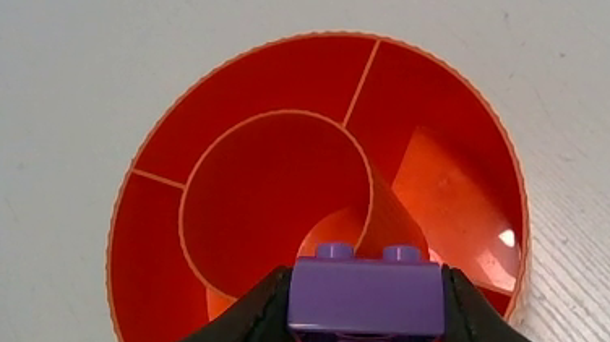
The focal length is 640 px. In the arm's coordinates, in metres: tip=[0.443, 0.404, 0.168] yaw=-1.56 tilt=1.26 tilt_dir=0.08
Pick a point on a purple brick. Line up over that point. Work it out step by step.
Purple brick: at (367, 299)
Where the gripper would land: (369, 284)
Gap right in the image ≈ 0.004 m
Gap up in the image ≈ -0.008 m
Image right, in the arm's axes = (cos(yaw), sin(yaw)) = (cos(-1.56), sin(-1.56)) = (0.011, -1.000)
Image up, in the arm's axes = (-sin(yaw), cos(yaw)) = (1.000, 0.011)
Move = gap right · image right + gap up · image up = 0.004 · (0.011, -1.000) + (-0.008) · (1.000, 0.011) = (-0.008, -0.004) m
New position = tip + move = (0.443, 0.404) + (-0.008, -0.004) = (0.435, 0.400) m
Length of the move = √((-0.008)² + (-0.004)²) = 0.009 m
Lined up already (within 0.02 m)? 0.009 < 0.02, so yes
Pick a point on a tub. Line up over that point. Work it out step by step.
Tub: at (137, 253)
Where the gripper would land: (369, 284)
Gap right in the image ≈ -0.106 m
Gap up in the image ≈ 0.031 m
Image right, in the arm's axes = (cos(yaw), sin(yaw)) = (cos(-1.56), sin(-1.56)) = (0.011, -1.000)
Image up, in the arm's axes = (-sin(yaw), cos(yaw)) = (1.000, 0.011)
Move = gap right · image right + gap up · image up = -0.106 · (0.011, -1.000) + 0.031 · (1.000, 0.011) = (0.030, 0.106) m
New position = tip + move = (0.443, 0.404) + (0.030, 0.106) = (0.473, 0.510) m
Length of the move = √(0.030² + 0.106²) = 0.110 m
Lined up already (within 0.02 m)? 0.110 ≥ 0.02, so no
